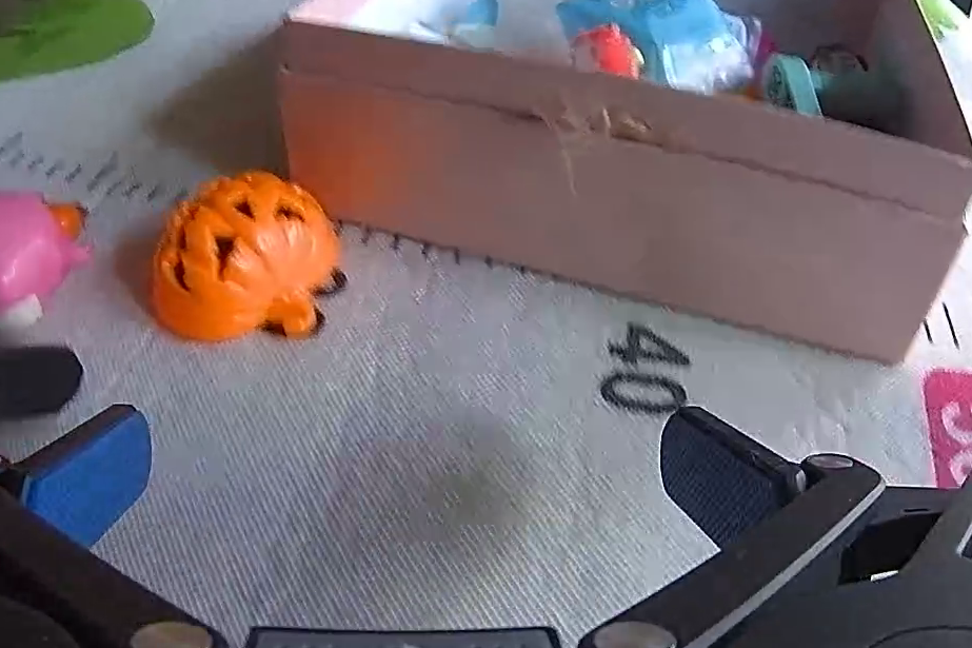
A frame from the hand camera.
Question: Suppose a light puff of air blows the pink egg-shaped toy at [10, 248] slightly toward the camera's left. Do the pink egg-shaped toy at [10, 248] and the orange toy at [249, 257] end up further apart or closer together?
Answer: Further apart.

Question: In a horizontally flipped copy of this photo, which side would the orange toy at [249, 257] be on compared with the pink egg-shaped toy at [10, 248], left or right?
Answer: Left.

